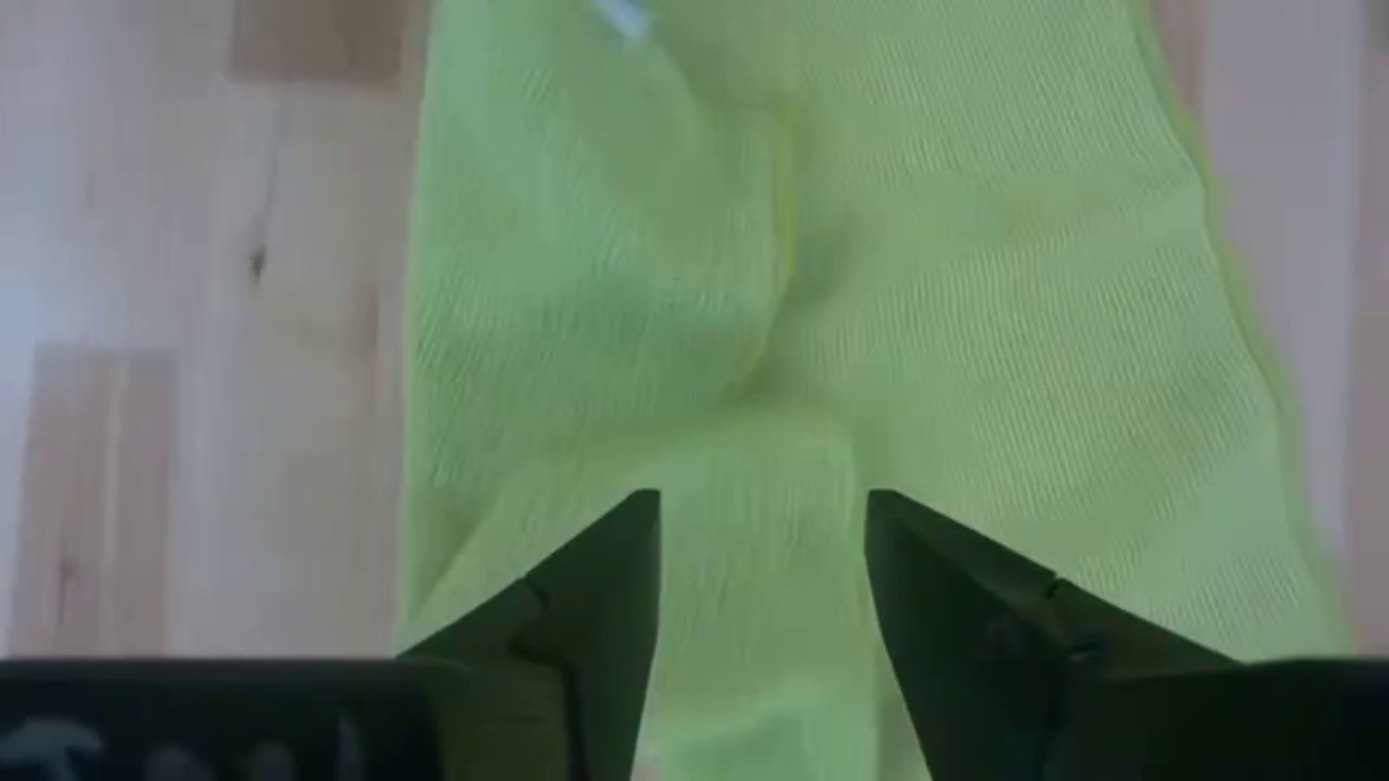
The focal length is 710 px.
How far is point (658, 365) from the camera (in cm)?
18.5
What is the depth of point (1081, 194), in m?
0.190
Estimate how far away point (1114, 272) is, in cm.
19.0
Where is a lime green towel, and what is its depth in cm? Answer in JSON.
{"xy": [817, 263], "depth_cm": 18.8}
